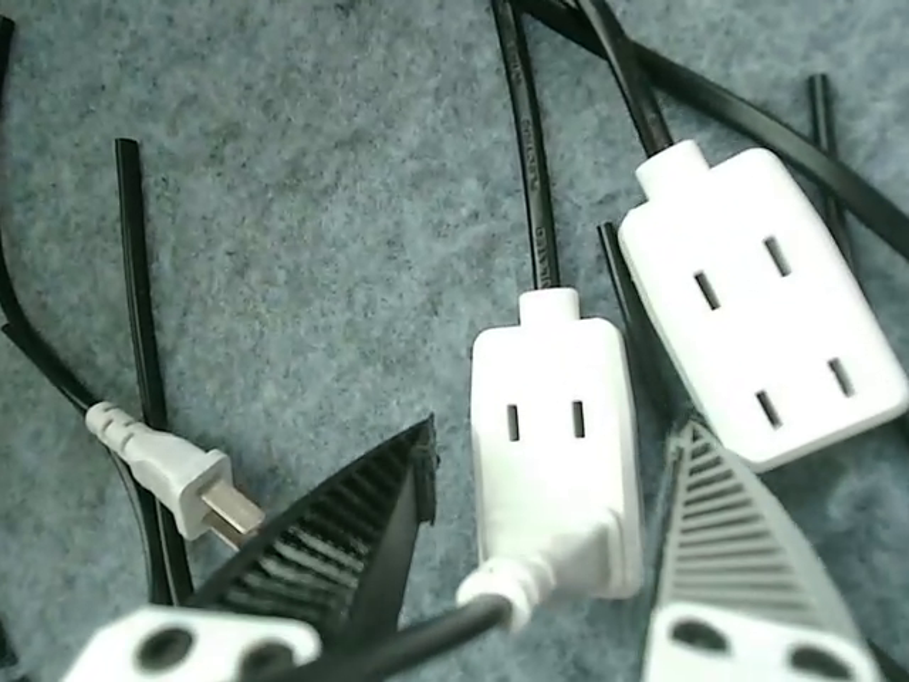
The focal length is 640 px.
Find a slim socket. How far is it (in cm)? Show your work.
Location: (547, 425)
Edges: (546, 289), (562, 592)
Span in the image = √((562 - 546)² + (592 - 289)²) = 303 px
Physical span ≈ 5.5 cm
Distance from the camera = focal length × physical span / span in the image = 640 × 5.5 / 303 = 11.6 cm
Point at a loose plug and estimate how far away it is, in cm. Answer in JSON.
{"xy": [185, 482], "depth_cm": 13.7}
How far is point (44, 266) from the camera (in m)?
0.177
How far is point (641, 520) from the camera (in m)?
0.118
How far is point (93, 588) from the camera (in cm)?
17.2
